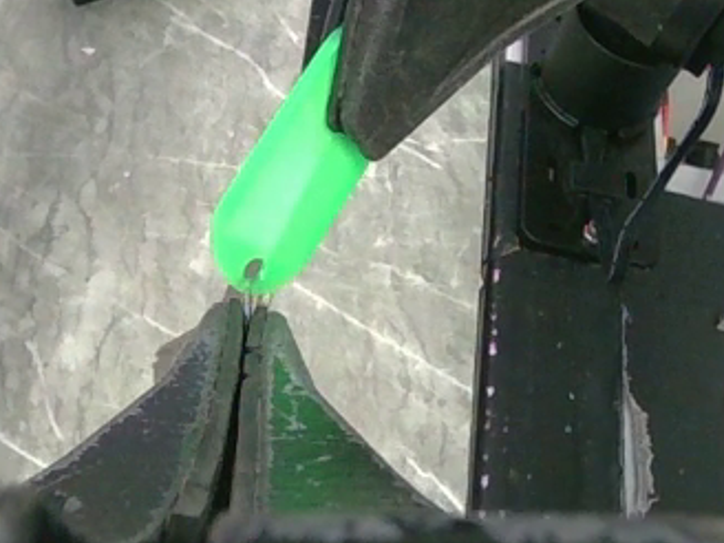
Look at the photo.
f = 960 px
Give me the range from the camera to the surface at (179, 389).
0.105 m or so.

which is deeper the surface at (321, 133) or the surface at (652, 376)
That's the surface at (652, 376).

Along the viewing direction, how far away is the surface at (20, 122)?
Roughly 0.450 m.

